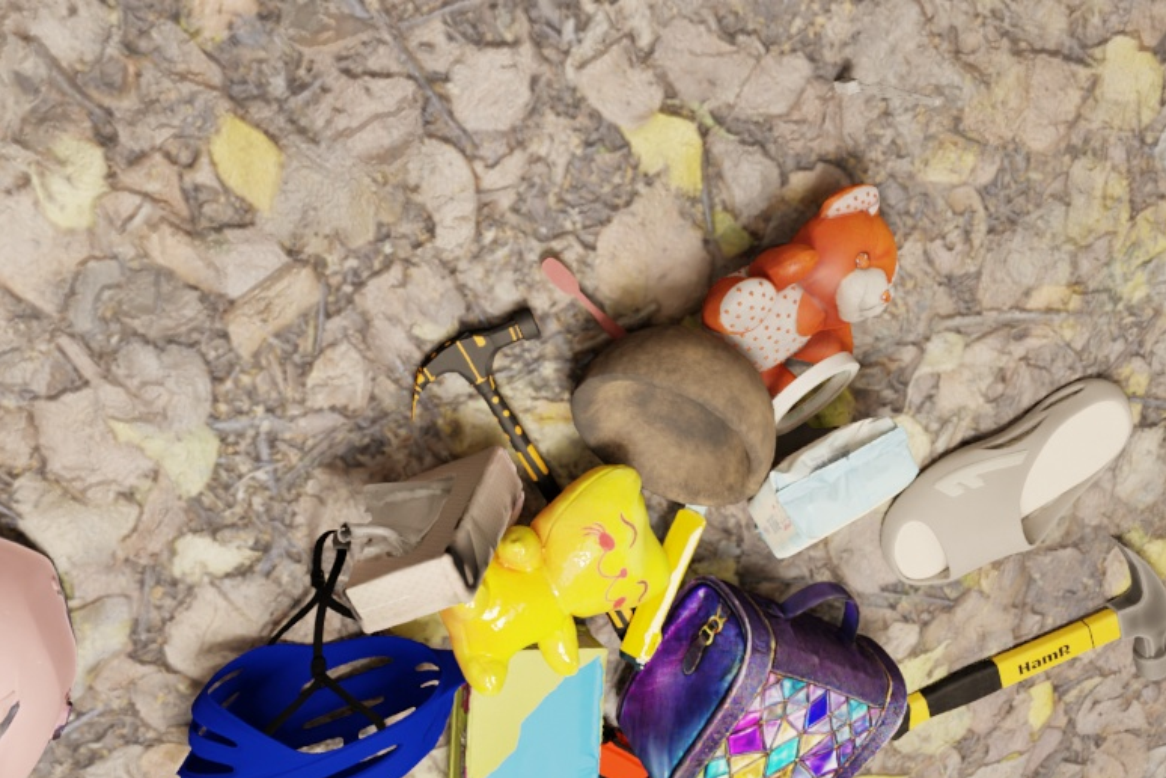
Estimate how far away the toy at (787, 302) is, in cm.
109.0
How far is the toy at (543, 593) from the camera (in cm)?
108.6
